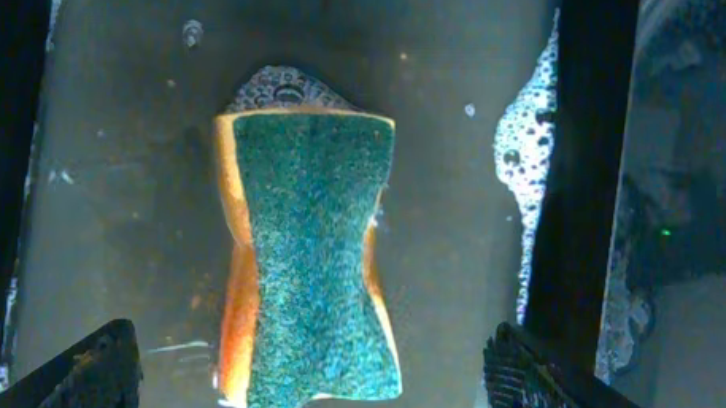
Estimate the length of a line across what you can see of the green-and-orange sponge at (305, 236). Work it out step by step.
True size ≈ 8.6 cm
Endpoints: (302, 108), (310, 398)
Size in the image = √((310 - 302)² + (398 - 108)²) = 290 px
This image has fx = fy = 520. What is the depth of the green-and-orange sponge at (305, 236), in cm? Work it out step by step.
Depth = focal length × true size / size in the image = 520 × 8.6 / 290 = 15.4 cm
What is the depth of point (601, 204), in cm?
17.2
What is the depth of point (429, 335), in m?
0.189
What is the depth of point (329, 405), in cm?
18.2
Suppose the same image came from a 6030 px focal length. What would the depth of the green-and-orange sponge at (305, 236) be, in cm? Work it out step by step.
Depth = focal length × true size / size in the image = 6030 × 8.6 / 290 = 178.8 cm
